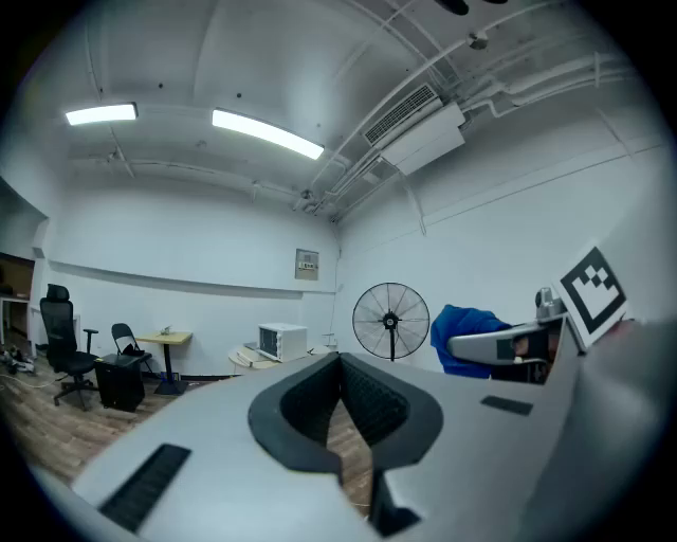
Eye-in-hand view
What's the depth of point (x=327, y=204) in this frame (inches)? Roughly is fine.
Roughly 118 in.
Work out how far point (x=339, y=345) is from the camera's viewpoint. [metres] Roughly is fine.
Roughly 2.85 m.
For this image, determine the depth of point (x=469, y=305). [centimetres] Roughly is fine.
Roughly 134 cm.
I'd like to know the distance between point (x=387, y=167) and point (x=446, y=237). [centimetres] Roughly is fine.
Roughly 164 cm.
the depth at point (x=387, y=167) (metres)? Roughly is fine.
Roughly 2.39 m.
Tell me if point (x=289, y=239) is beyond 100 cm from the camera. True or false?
True.
